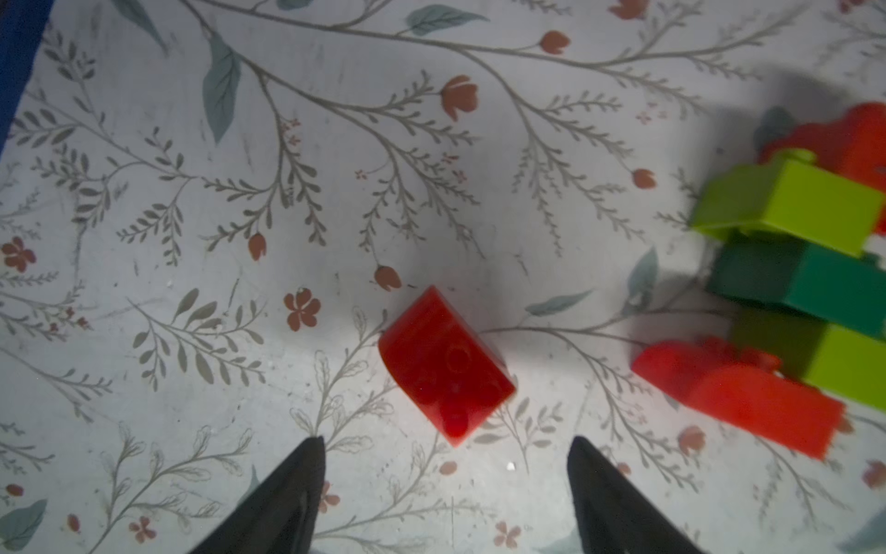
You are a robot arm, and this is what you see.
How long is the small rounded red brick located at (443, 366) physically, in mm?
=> 49 mm
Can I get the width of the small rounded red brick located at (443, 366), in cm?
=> 3 cm
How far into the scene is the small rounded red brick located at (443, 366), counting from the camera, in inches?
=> 5 in
